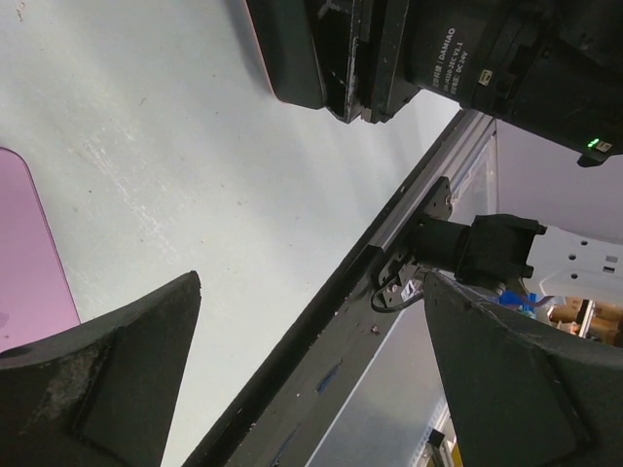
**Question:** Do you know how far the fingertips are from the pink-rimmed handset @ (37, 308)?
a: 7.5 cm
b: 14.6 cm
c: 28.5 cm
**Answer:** b: 14.6 cm

